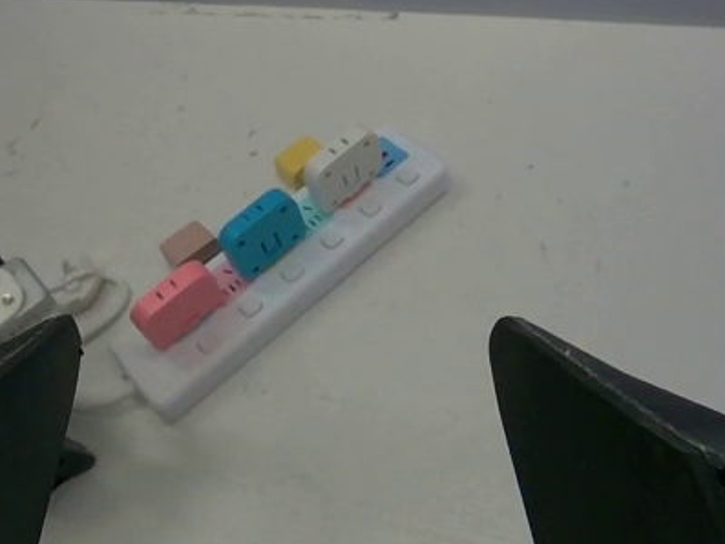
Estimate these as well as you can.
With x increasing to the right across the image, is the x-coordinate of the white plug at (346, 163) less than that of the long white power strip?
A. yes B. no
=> B
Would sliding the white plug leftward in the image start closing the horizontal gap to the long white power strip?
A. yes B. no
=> A
